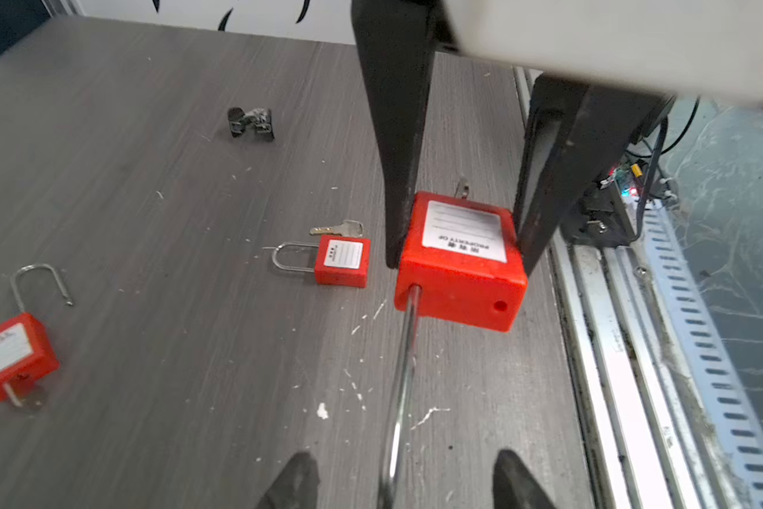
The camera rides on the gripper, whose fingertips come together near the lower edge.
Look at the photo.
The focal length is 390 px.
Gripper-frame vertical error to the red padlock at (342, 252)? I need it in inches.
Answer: Go 2.6 inches down.
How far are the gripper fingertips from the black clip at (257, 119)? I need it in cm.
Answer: Something like 45.0 centimeters.
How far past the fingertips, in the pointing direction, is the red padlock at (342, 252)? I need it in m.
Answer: It's 0.247 meters.
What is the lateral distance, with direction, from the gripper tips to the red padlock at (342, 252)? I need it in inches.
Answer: For the red padlock at (342, 252): 1.9 inches left.
